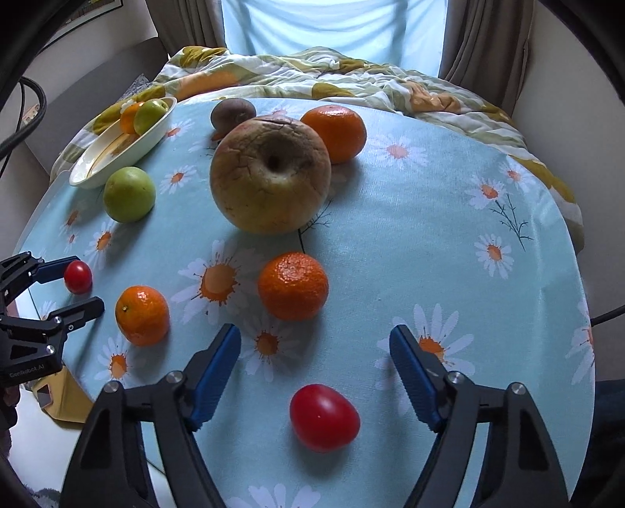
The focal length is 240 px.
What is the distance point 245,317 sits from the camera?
0.133m

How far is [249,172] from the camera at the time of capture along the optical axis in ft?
0.350

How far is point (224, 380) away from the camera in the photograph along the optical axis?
0.292ft

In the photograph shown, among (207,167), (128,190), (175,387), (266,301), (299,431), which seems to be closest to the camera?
(175,387)

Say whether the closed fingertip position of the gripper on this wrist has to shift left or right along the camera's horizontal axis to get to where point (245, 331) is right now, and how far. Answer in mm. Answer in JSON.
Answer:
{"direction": "left", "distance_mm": 40}

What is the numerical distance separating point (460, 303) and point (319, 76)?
1012 mm

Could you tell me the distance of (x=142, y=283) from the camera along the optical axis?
14.5cm

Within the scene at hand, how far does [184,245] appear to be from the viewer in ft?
0.521

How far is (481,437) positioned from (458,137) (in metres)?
0.296

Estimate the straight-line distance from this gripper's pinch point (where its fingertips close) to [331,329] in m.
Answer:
0.009

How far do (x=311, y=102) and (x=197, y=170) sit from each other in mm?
170

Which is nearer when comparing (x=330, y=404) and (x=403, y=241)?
(x=330, y=404)

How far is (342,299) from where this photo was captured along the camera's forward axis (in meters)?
0.136

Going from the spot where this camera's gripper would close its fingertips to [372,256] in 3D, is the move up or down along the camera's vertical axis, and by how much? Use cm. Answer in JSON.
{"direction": "up", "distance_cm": 4.3}

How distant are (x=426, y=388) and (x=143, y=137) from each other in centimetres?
32.5

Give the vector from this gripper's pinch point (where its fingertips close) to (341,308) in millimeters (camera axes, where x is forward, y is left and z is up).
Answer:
(4, -15, 13)

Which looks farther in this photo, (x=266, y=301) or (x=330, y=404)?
(x=266, y=301)

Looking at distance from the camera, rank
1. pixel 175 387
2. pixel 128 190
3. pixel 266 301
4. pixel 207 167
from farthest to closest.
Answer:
pixel 207 167 > pixel 128 190 > pixel 266 301 > pixel 175 387

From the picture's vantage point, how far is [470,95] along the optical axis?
0.683 meters

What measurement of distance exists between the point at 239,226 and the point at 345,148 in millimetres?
101

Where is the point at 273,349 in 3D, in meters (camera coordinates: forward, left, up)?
(0.124, 0.022, -0.045)

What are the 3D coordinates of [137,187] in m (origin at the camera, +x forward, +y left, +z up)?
(0.151, 0.145, 0.065)

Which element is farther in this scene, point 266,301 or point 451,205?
point 451,205

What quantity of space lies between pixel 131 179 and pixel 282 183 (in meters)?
0.142

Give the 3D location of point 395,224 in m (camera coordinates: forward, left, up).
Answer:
(0.159, -0.057, 0.030)

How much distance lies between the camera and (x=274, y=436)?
0.331ft

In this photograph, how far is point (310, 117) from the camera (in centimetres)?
16.1
